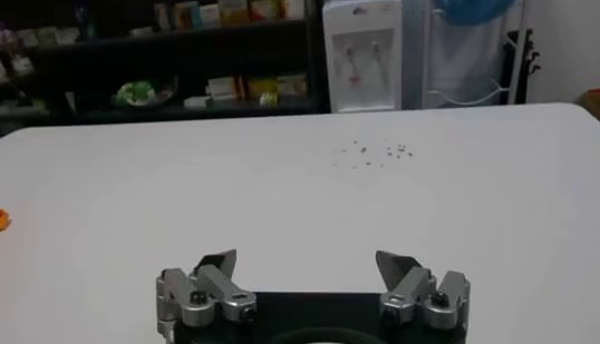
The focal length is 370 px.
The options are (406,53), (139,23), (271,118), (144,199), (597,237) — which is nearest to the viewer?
(597,237)

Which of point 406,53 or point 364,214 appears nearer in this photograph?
point 364,214

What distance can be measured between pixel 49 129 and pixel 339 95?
3.503ft

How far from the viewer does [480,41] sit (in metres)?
1.683

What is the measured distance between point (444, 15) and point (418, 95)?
512 millimetres

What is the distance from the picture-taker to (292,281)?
362 mm

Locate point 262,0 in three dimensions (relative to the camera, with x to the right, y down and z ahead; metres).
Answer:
(-0.171, -0.784, 1.683)

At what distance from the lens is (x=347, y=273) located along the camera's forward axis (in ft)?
1.190

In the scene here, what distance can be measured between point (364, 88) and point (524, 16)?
1.987 feet

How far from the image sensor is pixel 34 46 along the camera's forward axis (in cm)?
204.6

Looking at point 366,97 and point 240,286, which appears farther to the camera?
point 366,97

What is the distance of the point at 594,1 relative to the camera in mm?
1538

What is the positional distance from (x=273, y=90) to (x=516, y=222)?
156.8 cm

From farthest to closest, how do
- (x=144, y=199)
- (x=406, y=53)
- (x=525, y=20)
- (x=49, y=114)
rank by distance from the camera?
(x=49, y=114) > (x=406, y=53) > (x=525, y=20) > (x=144, y=199)

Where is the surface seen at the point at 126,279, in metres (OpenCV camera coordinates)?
(-0.188, 0.117, 0.392)

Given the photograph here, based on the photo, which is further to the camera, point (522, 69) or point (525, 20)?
point (522, 69)

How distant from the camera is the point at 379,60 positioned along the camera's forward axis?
147.1 cm

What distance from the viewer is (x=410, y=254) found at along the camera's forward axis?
14.75 inches

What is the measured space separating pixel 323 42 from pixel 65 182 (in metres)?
1.359

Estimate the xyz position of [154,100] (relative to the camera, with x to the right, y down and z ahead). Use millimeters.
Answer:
(-746, -366, 1870)

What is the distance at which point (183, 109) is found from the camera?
1.866 m

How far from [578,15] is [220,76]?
5.410ft

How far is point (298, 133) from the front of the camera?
656 mm
